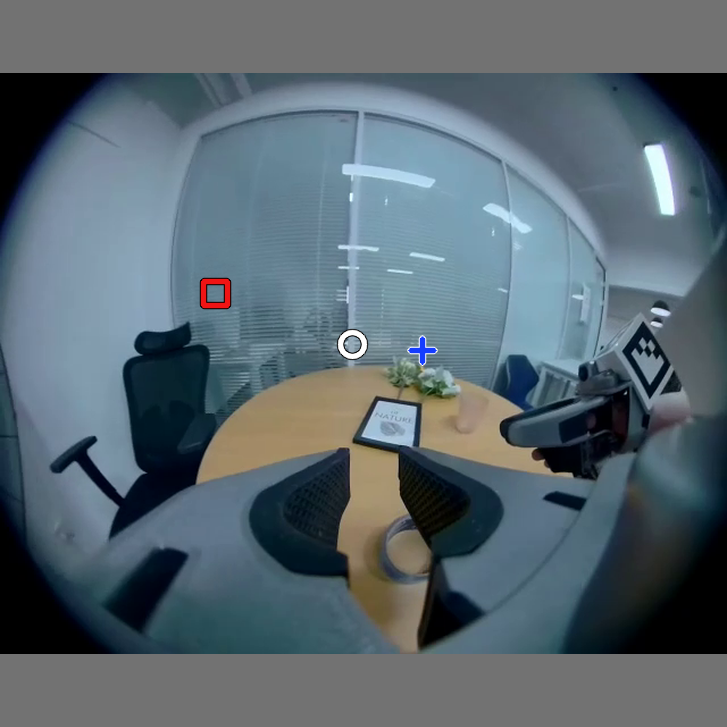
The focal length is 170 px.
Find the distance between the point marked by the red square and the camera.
roughly 70.7 centimeters
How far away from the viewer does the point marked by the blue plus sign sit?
roughly 98.0 centimeters
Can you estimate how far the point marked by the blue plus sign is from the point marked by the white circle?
roughly 40.7 centimeters
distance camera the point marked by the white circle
roughly 90.2 centimeters
